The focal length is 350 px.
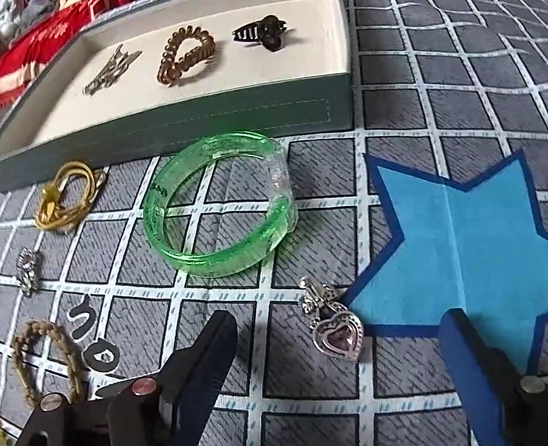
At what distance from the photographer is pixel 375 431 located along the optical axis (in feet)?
0.325

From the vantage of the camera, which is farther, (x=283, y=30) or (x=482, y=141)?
(x=283, y=30)

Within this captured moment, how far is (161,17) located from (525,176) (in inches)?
14.08

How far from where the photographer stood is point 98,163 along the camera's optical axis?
20.2 centimetres

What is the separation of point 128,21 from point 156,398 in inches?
14.84

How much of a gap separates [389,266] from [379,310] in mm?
19

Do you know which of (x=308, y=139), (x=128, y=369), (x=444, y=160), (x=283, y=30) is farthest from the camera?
(x=283, y=30)

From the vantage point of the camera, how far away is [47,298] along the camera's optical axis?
0.530 ft

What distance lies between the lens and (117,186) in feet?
0.634

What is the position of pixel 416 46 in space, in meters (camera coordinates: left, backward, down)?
(-0.097, -0.212, -0.128)

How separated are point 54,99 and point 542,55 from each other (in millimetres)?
444

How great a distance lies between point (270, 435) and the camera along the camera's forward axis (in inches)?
4.20

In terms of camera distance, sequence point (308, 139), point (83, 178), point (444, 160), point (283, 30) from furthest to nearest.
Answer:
point (283, 30) > point (83, 178) > point (308, 139) > point (444, 160)

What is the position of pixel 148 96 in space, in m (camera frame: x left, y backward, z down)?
(0.095, -0.234, -0.091)

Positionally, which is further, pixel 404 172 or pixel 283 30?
pixel 283 30

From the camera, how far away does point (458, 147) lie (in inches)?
6.14

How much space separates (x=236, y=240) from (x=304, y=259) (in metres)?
0.032

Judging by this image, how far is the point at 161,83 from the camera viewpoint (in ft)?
0.787

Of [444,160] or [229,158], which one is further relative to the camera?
[229,158]

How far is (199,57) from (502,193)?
0.213 metres

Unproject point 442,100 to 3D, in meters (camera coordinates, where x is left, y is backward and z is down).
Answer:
(-0.095, -0.176, -0.073)

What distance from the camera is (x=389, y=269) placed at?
130mm

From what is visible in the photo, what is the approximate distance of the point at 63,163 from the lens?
0.201 m
